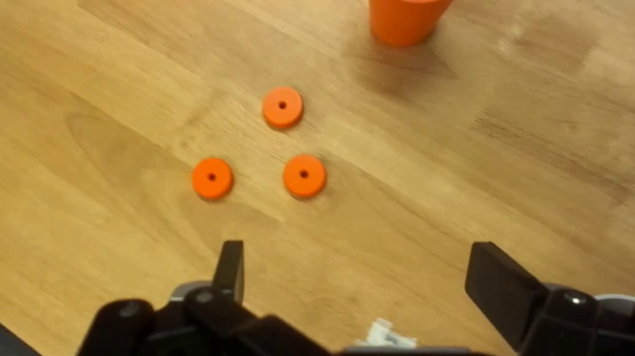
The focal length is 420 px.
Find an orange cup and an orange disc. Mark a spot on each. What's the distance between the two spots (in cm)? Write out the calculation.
Orange cup: at (403, 19), depth ≈ 32.2 cm
Orange disc: at (283, 101), depth ≈ 37.4 cm
Difference across the image ≈ 10.4 cm
Depth difference = 37.4 - 32.2 = 5.2 cm
Distance = sqrt(difference across the image^2 + depth difference^2) = sqrt(10.4^2 + 5.2^2) = 11.6 cm
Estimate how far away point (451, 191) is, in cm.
35.6
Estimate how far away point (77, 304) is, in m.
0.38
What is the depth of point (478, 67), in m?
0.37
